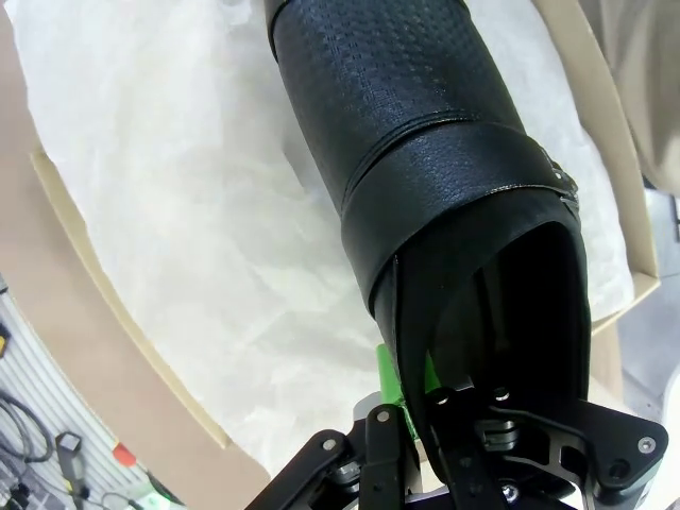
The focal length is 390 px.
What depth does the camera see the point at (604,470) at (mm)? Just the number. 62
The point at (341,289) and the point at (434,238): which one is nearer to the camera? point at (434,238)
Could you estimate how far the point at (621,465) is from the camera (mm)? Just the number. 62
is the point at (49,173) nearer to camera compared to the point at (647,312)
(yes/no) Yes.
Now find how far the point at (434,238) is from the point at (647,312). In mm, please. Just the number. 1706
